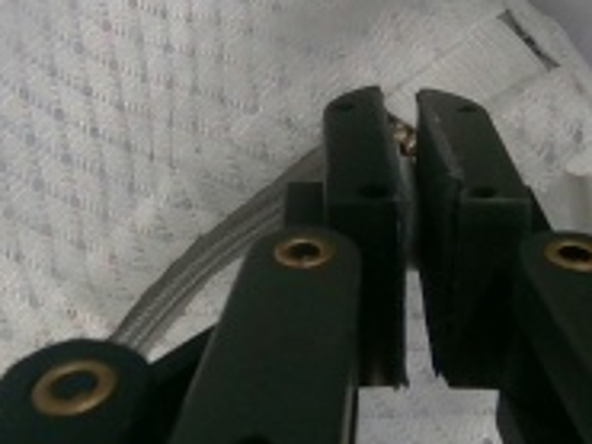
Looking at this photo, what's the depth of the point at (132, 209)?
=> The point at (132, 209) sits about 14.5 centimetres away.
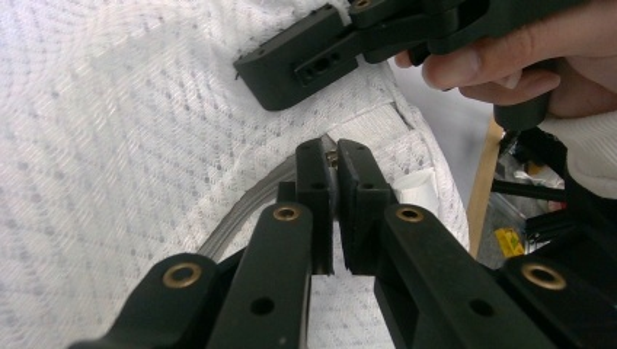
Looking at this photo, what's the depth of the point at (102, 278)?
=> The point at (102, 278) sits about 11.0 centimetres away.
